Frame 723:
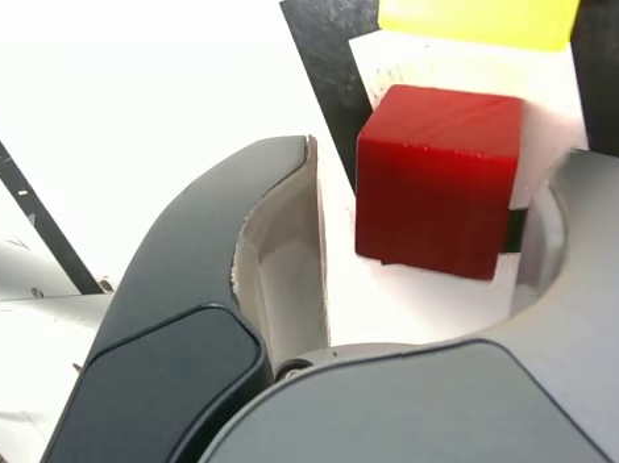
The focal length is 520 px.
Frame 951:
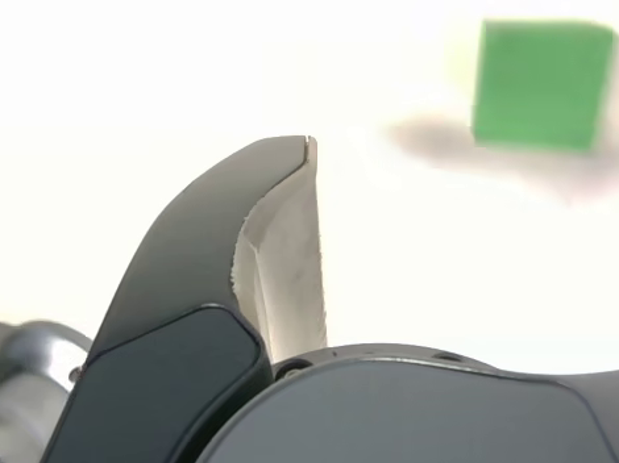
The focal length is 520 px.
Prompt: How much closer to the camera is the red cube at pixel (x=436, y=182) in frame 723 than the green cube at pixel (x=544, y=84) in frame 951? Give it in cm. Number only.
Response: 8.0

